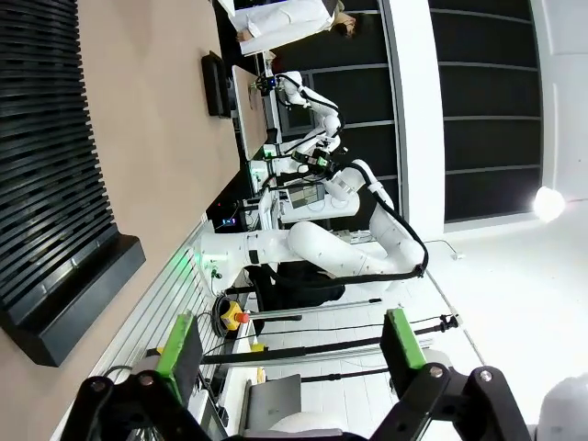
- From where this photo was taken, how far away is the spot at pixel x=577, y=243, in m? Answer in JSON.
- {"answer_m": 4.07}
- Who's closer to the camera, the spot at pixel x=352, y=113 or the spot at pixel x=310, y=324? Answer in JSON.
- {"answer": "spot at pixel x=310, y=324"}
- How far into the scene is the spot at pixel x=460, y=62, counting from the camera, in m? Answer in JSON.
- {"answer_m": 4.26}
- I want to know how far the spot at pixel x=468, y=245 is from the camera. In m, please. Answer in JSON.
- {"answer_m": 4.75}
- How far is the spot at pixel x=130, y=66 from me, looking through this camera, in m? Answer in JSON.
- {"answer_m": 0.41}
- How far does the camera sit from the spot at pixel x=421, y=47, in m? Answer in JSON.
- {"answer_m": 4.09}
